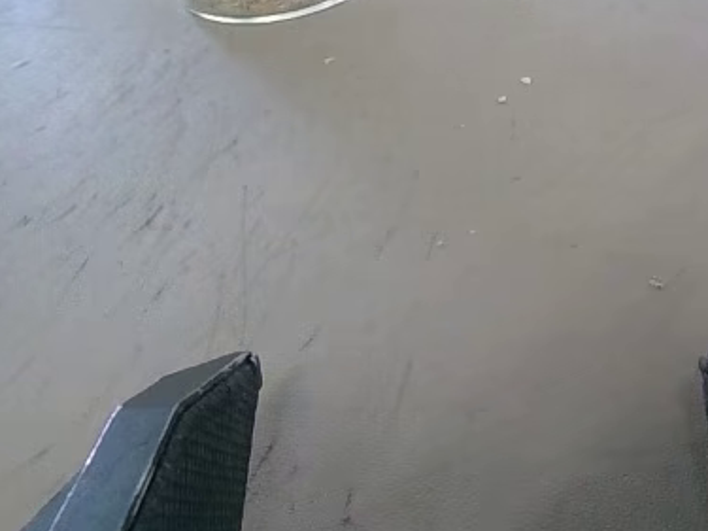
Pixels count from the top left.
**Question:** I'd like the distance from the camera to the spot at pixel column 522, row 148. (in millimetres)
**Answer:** 144 mm

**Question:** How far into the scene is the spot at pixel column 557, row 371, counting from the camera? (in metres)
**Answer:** 0.107 m

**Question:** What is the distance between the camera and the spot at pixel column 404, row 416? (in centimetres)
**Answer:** 10.8 cm

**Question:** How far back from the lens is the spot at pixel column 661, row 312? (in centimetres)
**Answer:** 11.0 cm

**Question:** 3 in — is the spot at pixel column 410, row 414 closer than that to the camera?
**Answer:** no

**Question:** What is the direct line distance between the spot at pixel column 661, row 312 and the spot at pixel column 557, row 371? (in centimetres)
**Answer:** 1.9 cm

